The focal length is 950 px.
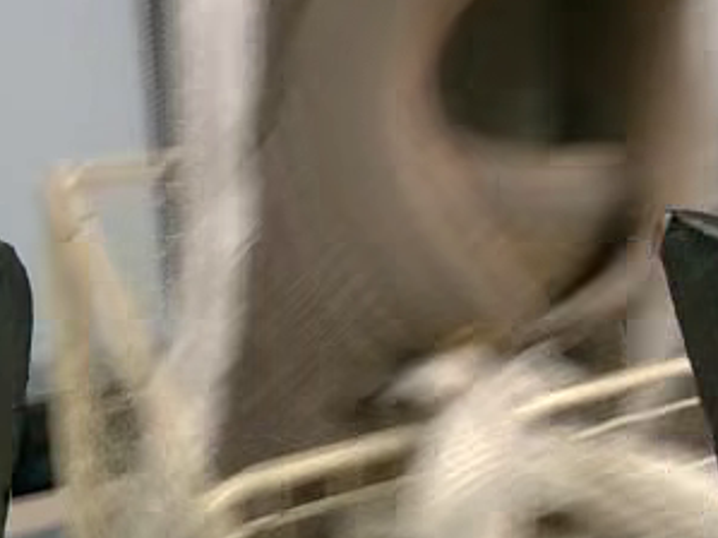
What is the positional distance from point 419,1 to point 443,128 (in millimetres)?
19

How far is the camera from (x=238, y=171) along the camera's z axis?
5.84 inches

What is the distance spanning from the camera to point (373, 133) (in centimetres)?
14.2

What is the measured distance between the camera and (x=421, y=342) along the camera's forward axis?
0.150 metres

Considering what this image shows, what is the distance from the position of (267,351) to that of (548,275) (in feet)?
0.149

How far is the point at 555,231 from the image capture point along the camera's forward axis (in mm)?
148

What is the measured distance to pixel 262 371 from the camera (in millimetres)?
153

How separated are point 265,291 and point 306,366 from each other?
1.4 cm

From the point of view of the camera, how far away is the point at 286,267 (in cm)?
14.9

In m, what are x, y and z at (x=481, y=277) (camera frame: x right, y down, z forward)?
(0.018, 0.001, 0.145)

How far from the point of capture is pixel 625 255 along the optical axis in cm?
15.6

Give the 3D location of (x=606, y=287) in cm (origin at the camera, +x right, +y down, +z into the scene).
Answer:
(3.9, 0.2, 15.5)

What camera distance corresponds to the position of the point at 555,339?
0.503 feet

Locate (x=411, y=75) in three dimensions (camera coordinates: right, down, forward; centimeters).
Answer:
(0.8, -2.9, 14.1)

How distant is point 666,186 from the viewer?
6.37 inches

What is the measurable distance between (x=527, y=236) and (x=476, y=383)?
23 millimetres
